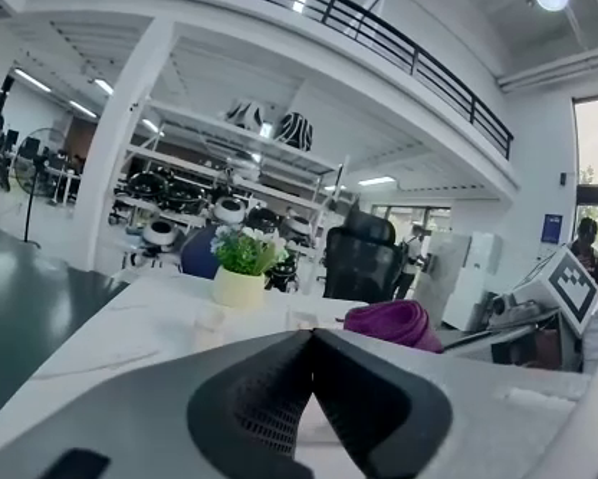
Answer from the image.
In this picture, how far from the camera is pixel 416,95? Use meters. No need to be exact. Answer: Estimated at 1.85 meters.
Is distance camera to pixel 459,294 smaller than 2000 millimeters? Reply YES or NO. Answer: NO
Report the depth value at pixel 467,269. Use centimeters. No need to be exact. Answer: Pixel 467,269 sits about 292 centimeters away.
